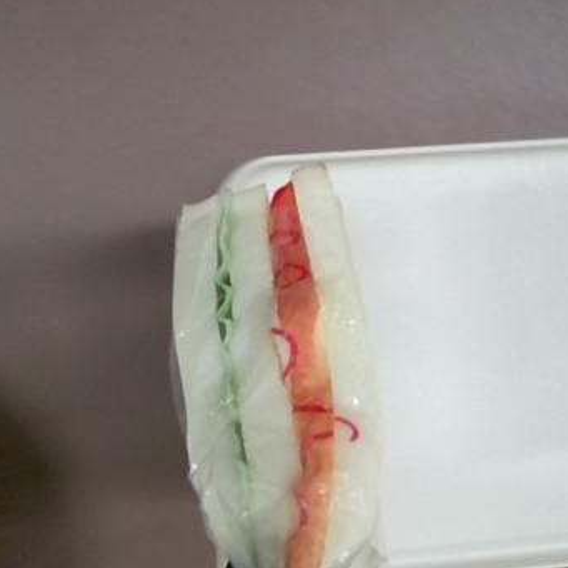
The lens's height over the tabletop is 0.357 m.
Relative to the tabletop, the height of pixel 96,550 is 0.000 m.
